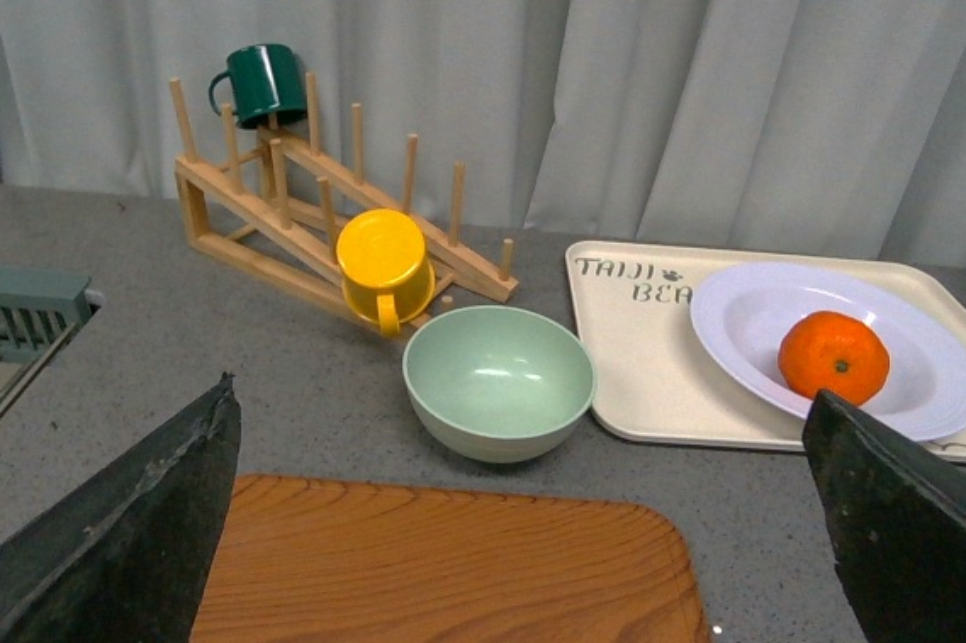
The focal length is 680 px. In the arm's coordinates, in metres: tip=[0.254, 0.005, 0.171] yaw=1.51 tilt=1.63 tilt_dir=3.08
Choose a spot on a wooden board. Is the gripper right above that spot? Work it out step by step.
Wooden board: at (343, 581)
Going straight down, the gripper lands: below the picture
Error right in the picture: about -0.064 m
Error up in the picture: about 0.183 m
Picture right, in the arm's axes = (cos(yaw), sin(yaw)) = (cos(1.51), sin(1.51)) = (0.061, 0.998)
Picture up, in the arm's axes = (-sin(yaw), cos(yaw)) = (-0.998, 0.061)
Move = error right * picture right + error up * picture up = -0.064 * (0.061, 0.998) + 0.183 * (-0.998, 0.061) = (-0.187, -0.053) m
Goal = tip + move = (0.254, 0.005) + (-0.187, -0.053) = (0.067, -0.048) m
Distance to move = sqrt((-0.187)^2 + (-0.053)^2) = 0.194 m
Lined up (within 0.02 m)? 0.194 >= 0.02, so no
